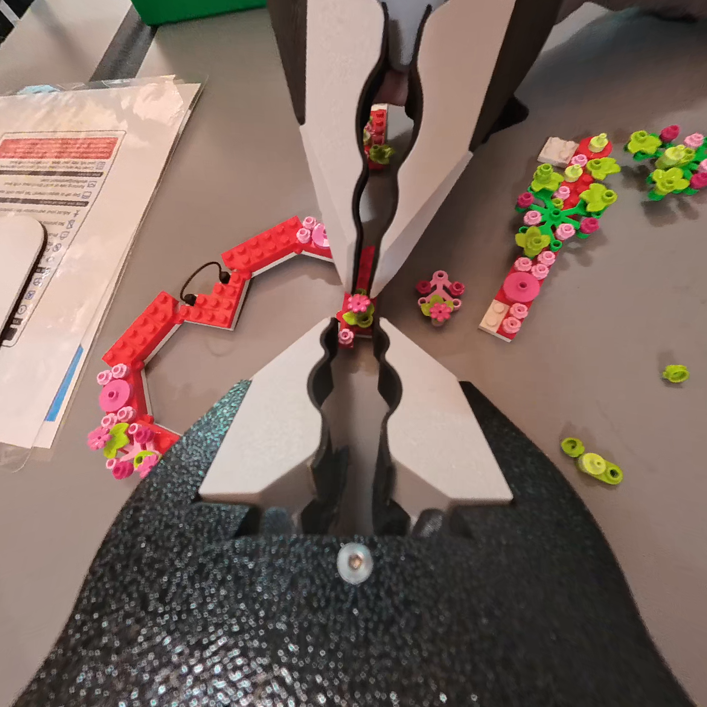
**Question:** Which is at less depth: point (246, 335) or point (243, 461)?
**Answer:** point (243, 461)

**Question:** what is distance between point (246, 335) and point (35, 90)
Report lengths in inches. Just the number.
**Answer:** 13.6

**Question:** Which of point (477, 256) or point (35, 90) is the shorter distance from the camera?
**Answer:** point (477, 256)

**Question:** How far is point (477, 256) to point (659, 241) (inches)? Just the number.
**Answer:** 3.4

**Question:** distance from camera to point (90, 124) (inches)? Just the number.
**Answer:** 9.6

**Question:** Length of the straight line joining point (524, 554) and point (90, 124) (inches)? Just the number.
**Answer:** 15.0

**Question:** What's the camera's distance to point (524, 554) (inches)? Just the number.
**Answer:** 2.2

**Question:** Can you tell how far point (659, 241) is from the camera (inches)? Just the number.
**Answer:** 6.0

